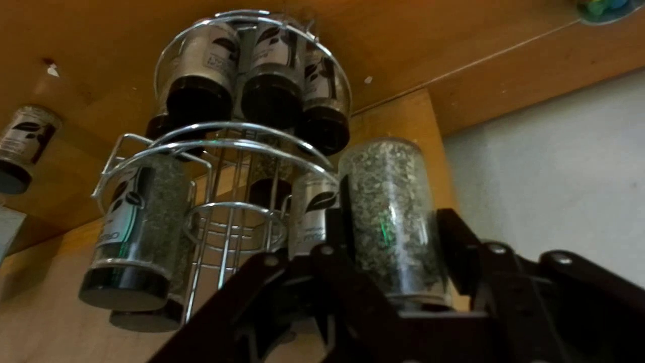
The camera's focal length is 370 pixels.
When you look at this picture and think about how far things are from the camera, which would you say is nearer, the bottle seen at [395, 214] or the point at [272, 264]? The point at [272, 264].
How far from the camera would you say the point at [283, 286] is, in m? 0.114 meters.
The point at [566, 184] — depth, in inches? 14.8 inches.
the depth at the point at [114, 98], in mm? 398 millimeters.
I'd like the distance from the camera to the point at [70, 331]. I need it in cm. 48.9 centimeters.
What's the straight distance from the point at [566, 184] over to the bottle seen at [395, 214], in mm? 309 millimeters.
